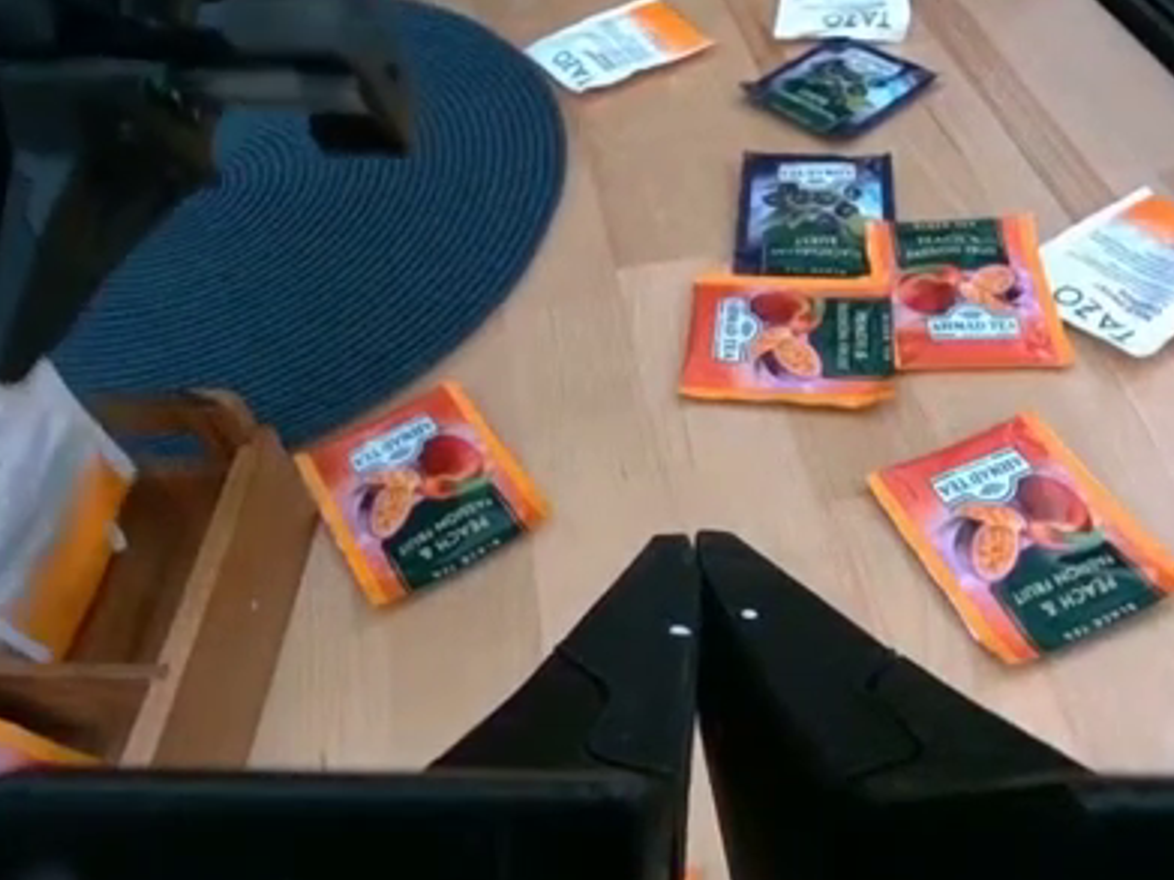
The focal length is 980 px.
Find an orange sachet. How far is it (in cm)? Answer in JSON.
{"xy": [1046, 563], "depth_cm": 29.0}
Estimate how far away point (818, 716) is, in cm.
6.7
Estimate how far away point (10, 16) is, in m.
0.23
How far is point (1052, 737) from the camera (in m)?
0.26
